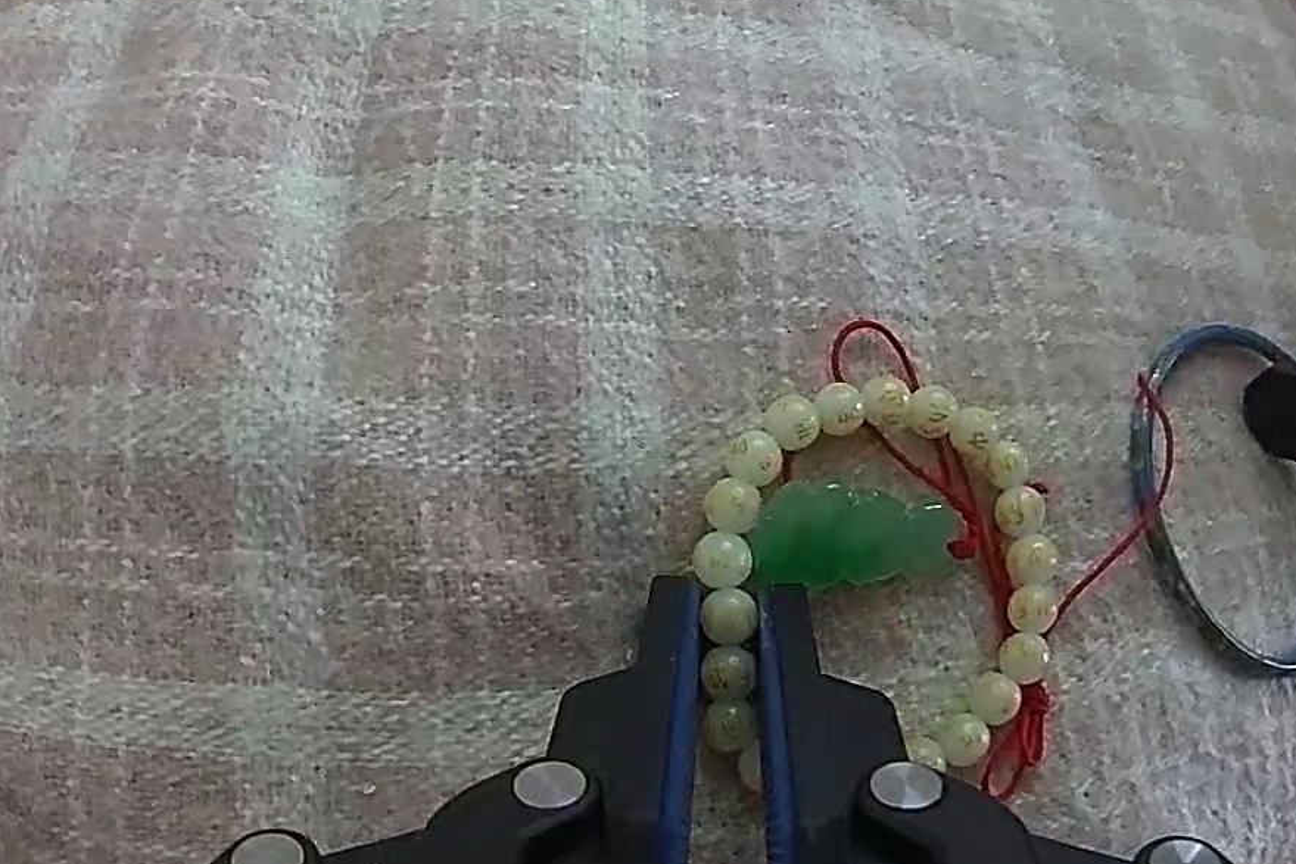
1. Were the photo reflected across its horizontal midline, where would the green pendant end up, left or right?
Right
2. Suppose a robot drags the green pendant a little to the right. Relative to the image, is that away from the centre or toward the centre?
Away from the centre
